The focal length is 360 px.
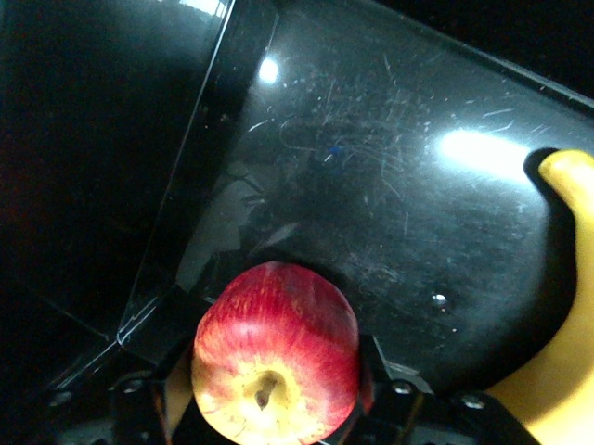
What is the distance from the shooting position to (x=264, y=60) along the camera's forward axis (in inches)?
6.40

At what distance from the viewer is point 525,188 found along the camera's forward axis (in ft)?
0.528

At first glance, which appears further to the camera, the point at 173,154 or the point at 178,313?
the point at 178,313

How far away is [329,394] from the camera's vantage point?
129 millimetres

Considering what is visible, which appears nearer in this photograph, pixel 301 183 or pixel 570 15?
pixel 570 15

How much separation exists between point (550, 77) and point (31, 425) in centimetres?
21.4

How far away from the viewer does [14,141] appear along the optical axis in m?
0.092

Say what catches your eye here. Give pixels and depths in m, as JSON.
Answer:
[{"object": "box", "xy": [390, 176], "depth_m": 0.168}, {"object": "small red apple", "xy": [275, 352], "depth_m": 0.127}]

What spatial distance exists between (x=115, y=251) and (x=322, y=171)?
0.103 meters

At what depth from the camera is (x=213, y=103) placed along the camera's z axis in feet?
0.559

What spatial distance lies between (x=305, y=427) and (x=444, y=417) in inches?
2.02

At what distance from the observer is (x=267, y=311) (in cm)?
13.3

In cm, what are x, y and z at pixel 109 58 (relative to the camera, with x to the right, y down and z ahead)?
(-5.8, -5.1, 10.9)

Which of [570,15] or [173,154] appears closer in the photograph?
[570,15]

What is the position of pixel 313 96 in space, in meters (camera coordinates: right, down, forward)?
(0.006, -0.059, 0.164)

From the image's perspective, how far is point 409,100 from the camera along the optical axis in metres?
0.159

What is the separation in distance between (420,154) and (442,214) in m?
0.030

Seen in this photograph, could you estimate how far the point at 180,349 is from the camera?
0.460 ft
